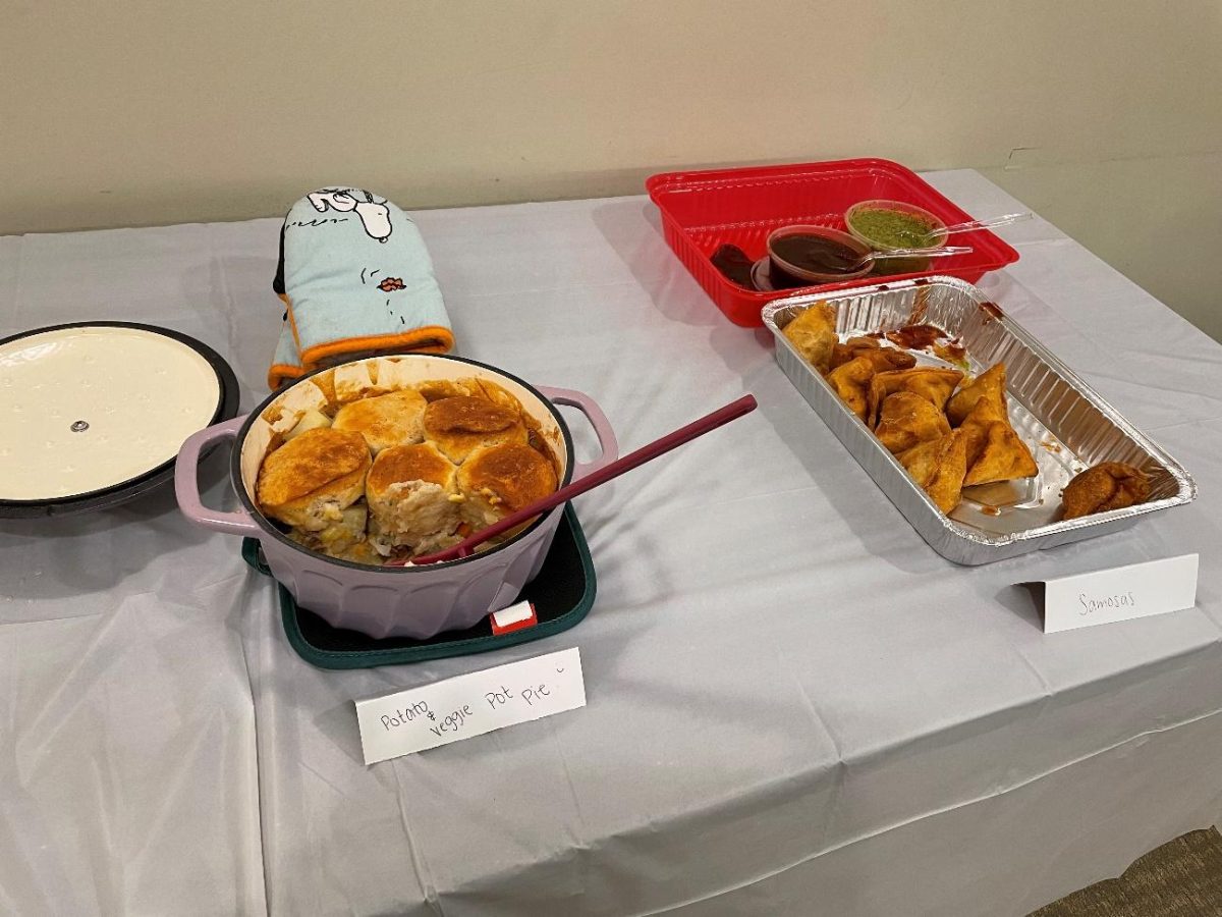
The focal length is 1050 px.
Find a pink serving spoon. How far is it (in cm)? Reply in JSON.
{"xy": [592, 479], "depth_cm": 66.2}
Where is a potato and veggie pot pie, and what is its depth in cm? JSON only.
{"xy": [399, 466], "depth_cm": 72.8}
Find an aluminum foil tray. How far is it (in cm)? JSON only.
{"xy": [1032, 412], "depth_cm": 100.3}
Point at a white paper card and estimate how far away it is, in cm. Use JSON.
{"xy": [469, 705], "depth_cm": 69.9}
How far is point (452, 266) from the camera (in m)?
1.158
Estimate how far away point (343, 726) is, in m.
0.704
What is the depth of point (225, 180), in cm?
118.4
